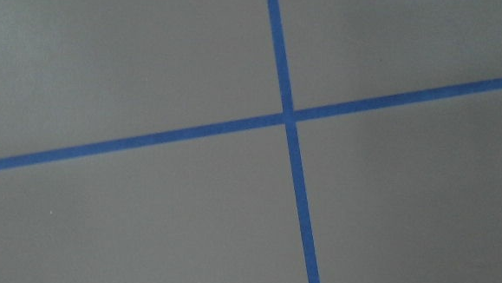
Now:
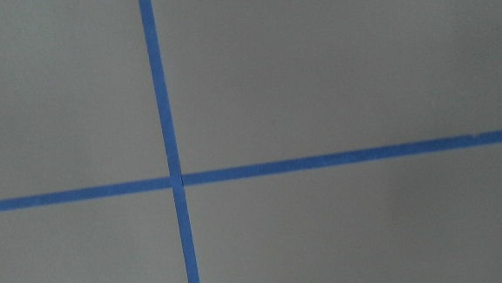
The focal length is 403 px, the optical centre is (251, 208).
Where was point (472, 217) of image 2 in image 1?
out of view
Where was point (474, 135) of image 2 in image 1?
out of view
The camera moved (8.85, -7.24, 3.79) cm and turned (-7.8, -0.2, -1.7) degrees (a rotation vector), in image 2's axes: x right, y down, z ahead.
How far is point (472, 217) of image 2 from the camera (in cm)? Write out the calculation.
Match in image 1: out of view, so can't triangulate
Estimated depth ≈ 30.1 cm
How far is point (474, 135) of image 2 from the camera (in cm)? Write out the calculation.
Match in image 1: out of view, so can't triangulate
Estimated depth ≈ 29.4 cm
